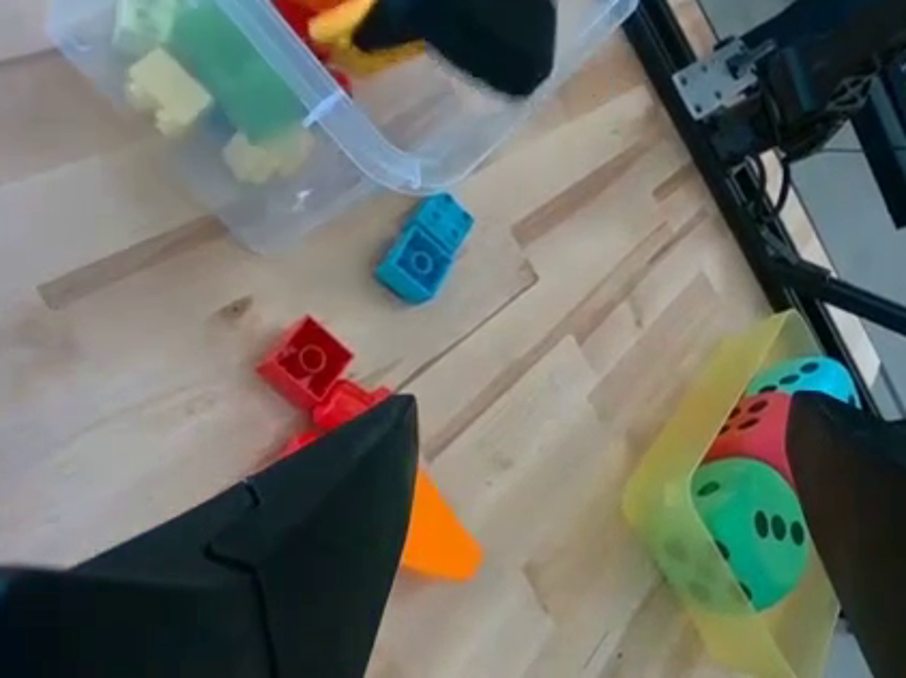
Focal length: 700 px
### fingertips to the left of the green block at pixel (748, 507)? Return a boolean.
True

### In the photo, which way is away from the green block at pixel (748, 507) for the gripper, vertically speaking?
up

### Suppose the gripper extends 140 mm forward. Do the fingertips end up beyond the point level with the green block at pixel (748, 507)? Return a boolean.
False

